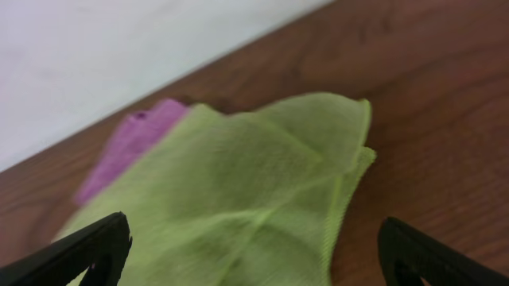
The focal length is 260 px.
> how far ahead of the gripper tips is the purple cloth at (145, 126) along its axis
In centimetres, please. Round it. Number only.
13
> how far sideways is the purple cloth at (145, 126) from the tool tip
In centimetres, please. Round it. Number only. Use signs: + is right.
-9
